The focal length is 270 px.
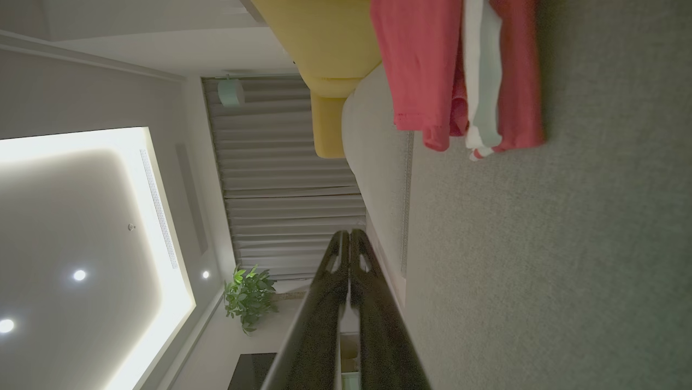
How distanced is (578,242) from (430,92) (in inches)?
4.76

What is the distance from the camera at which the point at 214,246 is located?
3942 millimetres

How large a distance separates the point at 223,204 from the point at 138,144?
1.438 metres

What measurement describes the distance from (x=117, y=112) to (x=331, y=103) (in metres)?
1.915

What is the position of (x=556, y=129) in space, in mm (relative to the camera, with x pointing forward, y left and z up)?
(130, -103, 32)

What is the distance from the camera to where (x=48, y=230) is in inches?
60.49

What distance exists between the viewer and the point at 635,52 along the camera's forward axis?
0.315ft

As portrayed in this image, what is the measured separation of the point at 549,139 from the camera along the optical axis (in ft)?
0.443

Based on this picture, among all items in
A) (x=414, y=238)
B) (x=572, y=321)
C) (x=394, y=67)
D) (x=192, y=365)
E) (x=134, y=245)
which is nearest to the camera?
(x=572, y=321)

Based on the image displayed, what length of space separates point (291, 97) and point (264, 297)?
260.9 centimetres

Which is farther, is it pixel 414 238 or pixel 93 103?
pixel 93 103

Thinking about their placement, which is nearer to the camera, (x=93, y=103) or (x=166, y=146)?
(x=93, y=103)

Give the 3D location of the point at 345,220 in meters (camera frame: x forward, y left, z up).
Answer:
(3.999, 0.006, -0.378)

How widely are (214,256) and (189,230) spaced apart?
2.369 feet

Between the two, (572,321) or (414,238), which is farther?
(414,238)

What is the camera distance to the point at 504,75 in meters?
0.139

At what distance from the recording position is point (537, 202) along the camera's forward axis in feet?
0.464

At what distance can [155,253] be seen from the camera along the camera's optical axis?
2.596m

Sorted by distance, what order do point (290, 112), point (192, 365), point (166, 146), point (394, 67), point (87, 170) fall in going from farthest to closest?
point (290, 112)
point (166, 146)
point (192, 365)
point (87, 170)
point (394, 67)

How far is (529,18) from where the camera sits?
0.127 meters

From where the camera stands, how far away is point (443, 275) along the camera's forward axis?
0.830 ft

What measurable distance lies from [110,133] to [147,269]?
1.239 metres

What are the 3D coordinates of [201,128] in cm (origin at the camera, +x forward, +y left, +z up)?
(352.3, 185.5, 84.8)
